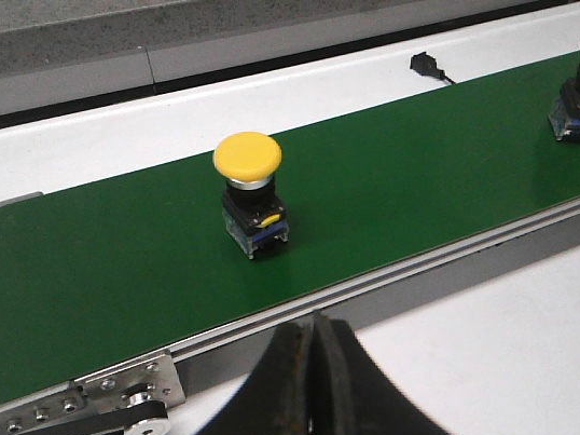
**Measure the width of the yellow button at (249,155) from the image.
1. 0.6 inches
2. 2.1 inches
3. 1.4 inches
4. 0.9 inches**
3.

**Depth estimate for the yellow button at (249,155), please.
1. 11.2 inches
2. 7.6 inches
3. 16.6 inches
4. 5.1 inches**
1.

